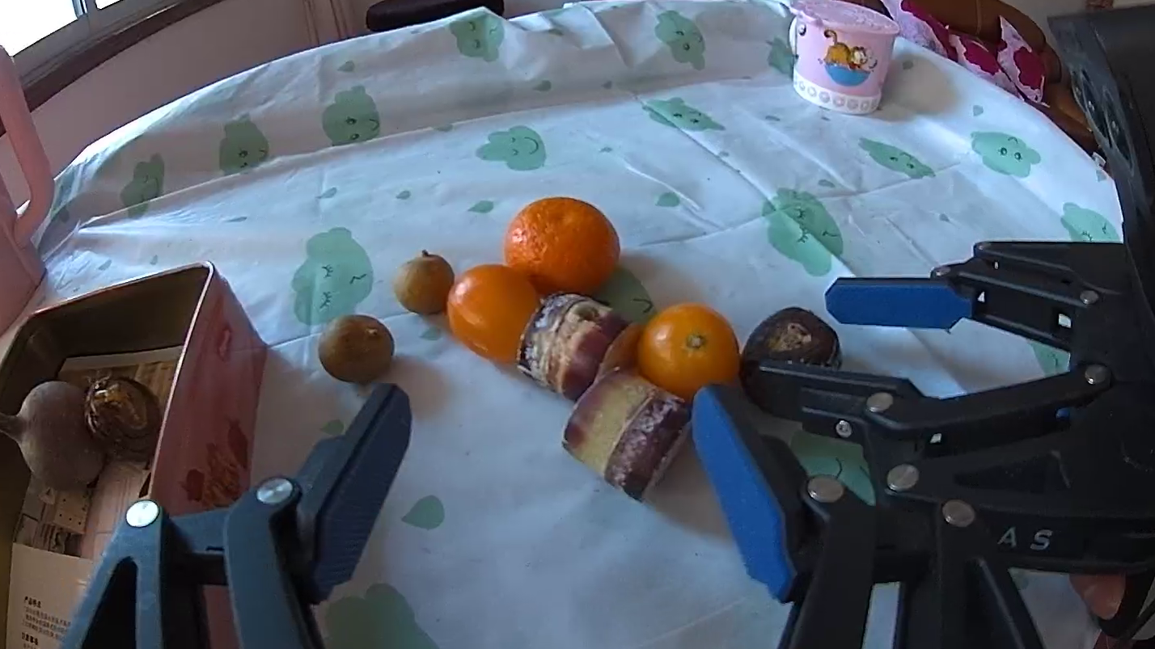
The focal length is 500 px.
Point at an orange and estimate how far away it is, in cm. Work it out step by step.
Pixel: (558, 241)
Endpoints: (504, 244), (619, 246)
Size in pixels = √((619 − 504)² + (246 − 244)²) = 115 px
True size ≈ 4.6 cm
Distance from the camera = focal length × true size ÷ size in pixels = 500 × 4.6 ÷ 115 = 20.0 cm
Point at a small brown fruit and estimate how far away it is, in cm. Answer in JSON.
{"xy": [356, 347], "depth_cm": 16.6}
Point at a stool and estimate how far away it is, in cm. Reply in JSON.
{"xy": [428, 4], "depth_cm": 172.8}
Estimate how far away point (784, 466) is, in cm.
8.0
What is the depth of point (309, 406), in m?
0.17
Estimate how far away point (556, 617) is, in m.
0.11
